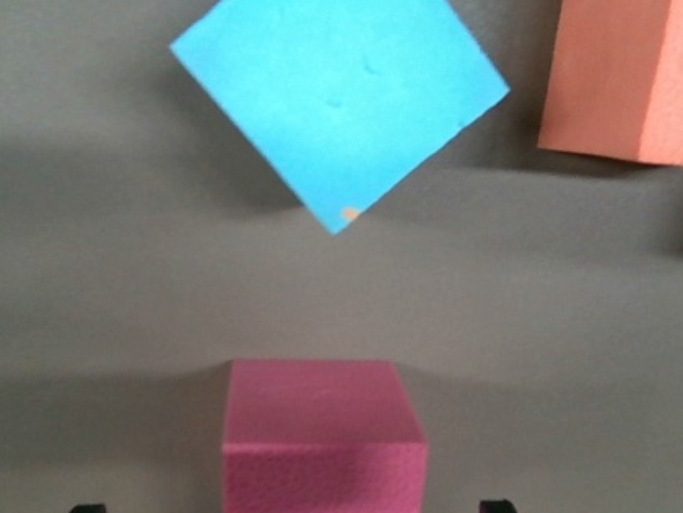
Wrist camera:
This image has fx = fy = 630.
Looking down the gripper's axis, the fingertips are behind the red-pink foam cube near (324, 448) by 0.015 m.
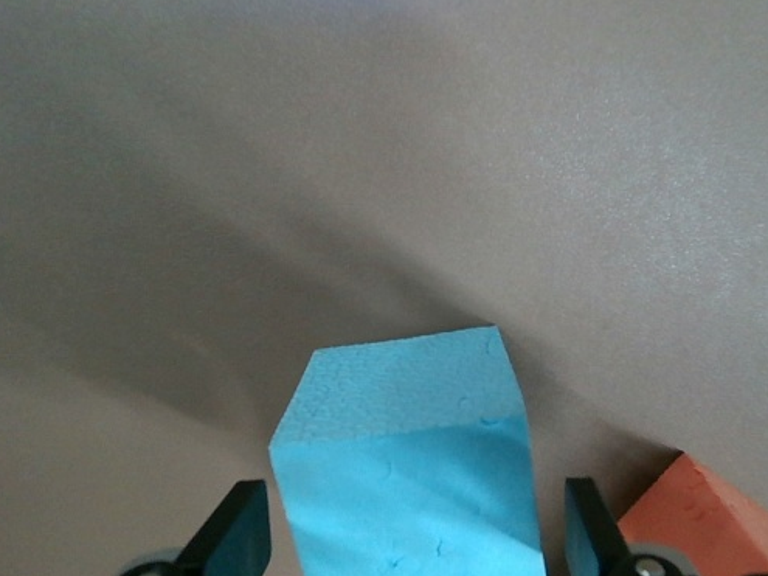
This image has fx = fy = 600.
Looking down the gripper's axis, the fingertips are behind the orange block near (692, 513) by 0.017 m.
